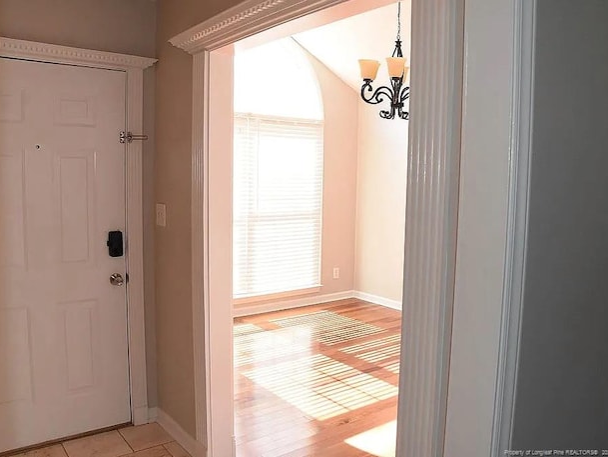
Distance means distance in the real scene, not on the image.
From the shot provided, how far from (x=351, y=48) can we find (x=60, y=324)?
364cm

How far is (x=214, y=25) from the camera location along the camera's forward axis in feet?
7.60

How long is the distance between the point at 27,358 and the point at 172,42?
5.81ft

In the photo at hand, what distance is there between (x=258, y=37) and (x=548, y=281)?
1614 mm

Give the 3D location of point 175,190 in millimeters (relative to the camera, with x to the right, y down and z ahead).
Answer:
(-682, -201, 2822)

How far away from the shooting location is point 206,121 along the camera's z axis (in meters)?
2.53

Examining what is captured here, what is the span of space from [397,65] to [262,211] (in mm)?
2439

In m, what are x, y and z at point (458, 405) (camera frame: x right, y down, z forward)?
(0.37, 0.42, 1.27)

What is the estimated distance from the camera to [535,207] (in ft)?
3.79

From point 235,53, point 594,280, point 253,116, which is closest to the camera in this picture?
point 594,280

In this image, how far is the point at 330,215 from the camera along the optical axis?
6.04 m

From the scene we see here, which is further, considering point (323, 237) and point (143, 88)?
point (323, 237)

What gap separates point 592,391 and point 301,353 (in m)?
3.15

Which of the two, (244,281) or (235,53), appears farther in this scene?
(244,281)

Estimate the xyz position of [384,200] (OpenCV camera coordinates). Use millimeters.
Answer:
(889, -307, 5873)

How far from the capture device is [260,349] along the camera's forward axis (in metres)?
4.45

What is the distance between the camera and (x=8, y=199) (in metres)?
2.62

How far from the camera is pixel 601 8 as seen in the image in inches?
49.6

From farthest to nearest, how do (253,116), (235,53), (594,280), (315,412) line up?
(253,116)
(315,412)
(235,53)
(594,280)

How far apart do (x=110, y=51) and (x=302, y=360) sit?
2623mm

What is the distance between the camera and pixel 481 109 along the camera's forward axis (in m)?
1.18

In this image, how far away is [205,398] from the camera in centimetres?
264

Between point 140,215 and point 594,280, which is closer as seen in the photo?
point 594,280
